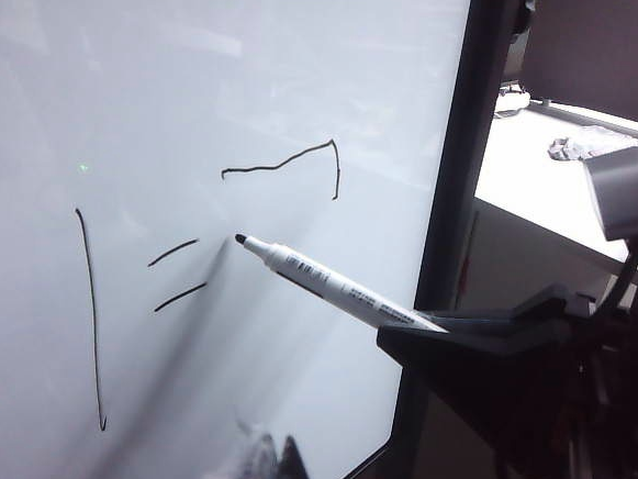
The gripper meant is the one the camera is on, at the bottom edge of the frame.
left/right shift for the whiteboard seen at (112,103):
76 mm left.
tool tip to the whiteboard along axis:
138 mm.
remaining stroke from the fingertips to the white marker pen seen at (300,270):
150 mm.
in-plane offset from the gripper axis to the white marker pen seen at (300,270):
4 mm left and 48 mm down.
